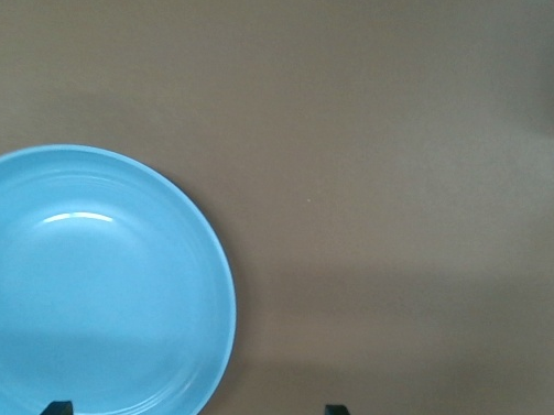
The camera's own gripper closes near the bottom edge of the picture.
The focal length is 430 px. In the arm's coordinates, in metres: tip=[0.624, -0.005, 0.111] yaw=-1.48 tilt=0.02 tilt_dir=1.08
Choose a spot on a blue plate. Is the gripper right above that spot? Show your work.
Blue plate: pixel (68, 301)
Where the gripper would land: (214, 336)
Error right in the image ≈ -0.094 m
Error up in the image ≈ 0.022 m
Image right, in the arm's axes = (cos(yaw), sin(yaw)) = (cos(-1.48), sin(-1.48)) = (0.091, -0.996)
Image up, in the arm's axes = (-sin(yaw), cos(yaw)) = (0.996, 0.091)
Move = error right × image right + error up × image up = -0.094 × (0.091, -0.996) + 0.022 × (0.996, 0.091) = (0.013, 0.096) m
Goal = tip + move = (0.624, -0.005) + (0.013, 0.096) = (0.637, 0.091) m
Length of the move = √(0.013² + 0.096²) = 0.097 m
Lined up (within 0.02 m)? 0.097 ≥ 0.02, so no
